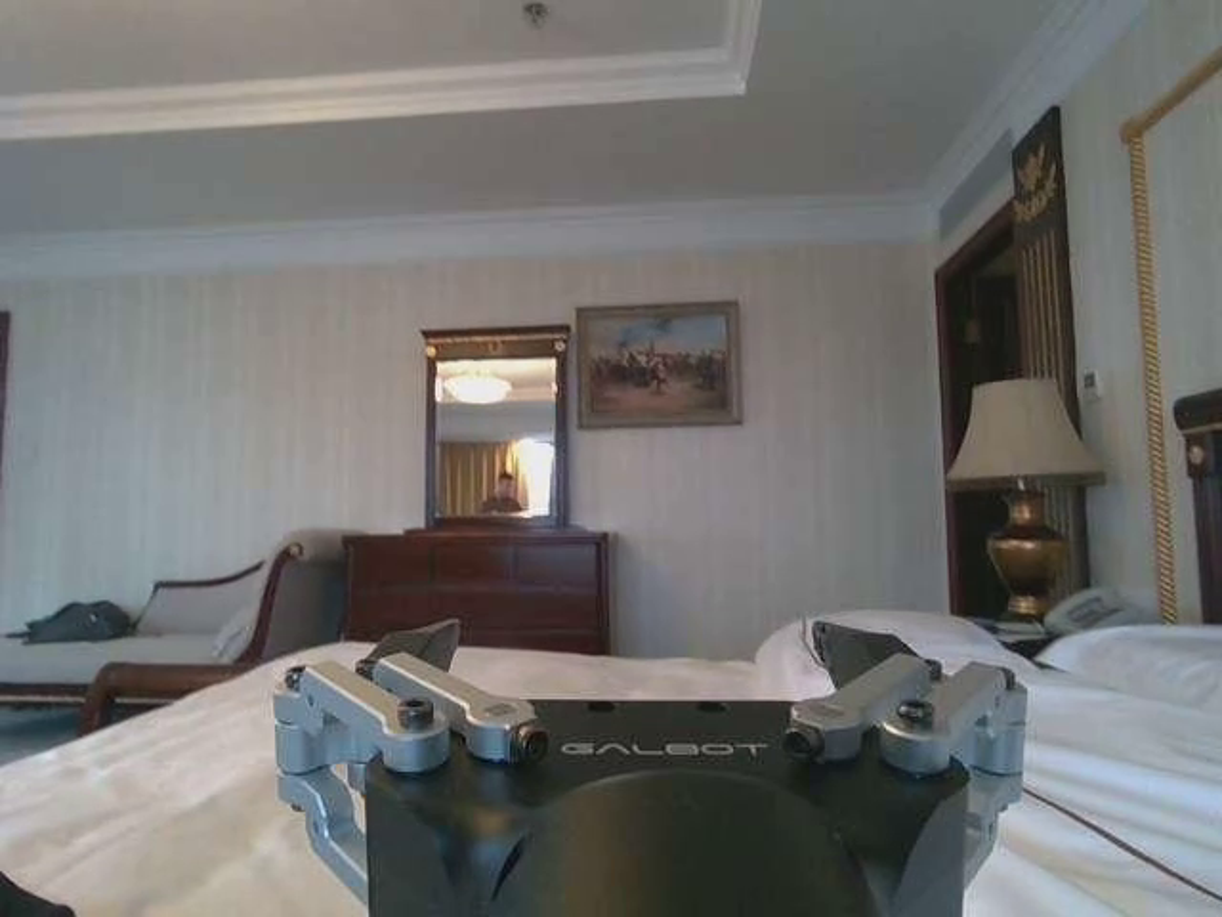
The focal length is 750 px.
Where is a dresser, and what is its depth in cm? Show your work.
Pixel: (524, 587)
Opposite edges: (349, 584), (608, 592)
Apparent size = √((608 - 349)² + (592 - 584)²) = 259 px
Real size ≈ 109.7 cm
Depth = focal length × real size / apparent size = 750 × 109.7 / 259 = 317.7 cm
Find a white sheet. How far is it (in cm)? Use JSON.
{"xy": [149, 816], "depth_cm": 71.6}
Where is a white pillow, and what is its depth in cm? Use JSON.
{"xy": [1142, 660], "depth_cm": 132.0}
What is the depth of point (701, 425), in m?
3.50
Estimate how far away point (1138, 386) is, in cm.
195.3
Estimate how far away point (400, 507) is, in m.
3.60
